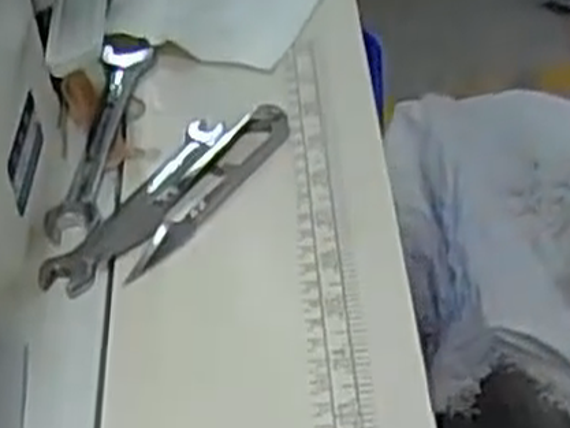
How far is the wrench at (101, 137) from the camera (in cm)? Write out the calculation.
Edge pixels: (127, 35), (57, 245)
Real span parallel to the image plane ≈ 10.6 cm
Apparent span = sqrt((127 - 57)^2 + (245 - 35)^2) = 221 px
Focal length ≈ 1080 px
Distance = focal length * real span / apparent span = 1080 * 10.6 / 221 = 51.8 cm
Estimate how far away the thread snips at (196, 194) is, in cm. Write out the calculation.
Edge pixels: (286, 114), (124, 282)
Real span parallel to the image plane ≈ 10.4 cm
Apparent span = sqrt((286 - 124)^2 + (282 - 114)^2) = 233 px
Distance = focal length * real span / apparent span = 1080 * 10.4 / 233 = 48.2 cm
